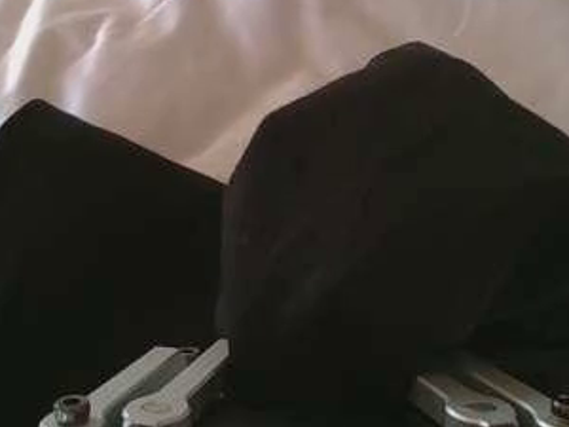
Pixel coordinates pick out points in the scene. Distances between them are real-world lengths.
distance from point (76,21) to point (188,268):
21.9 centimeters
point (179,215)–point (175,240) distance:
1.1 centimeters
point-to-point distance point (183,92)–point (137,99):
2.4 centimeters
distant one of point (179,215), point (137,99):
Point (137,99)
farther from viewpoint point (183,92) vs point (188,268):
Point (183,92)
